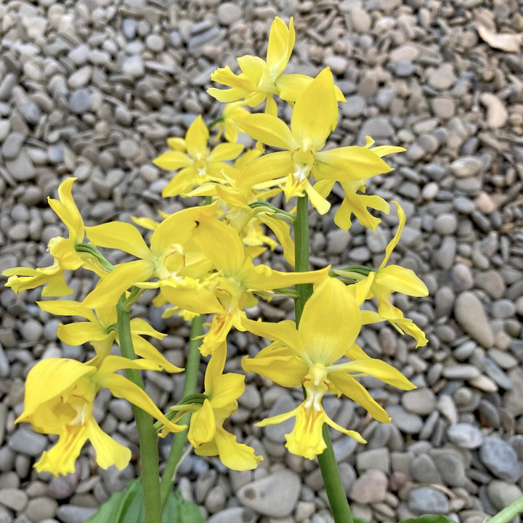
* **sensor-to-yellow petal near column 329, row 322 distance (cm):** 20.9
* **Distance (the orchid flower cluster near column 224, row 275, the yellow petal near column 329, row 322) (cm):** 3.4
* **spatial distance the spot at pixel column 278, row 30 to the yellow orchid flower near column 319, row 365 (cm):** 10.6
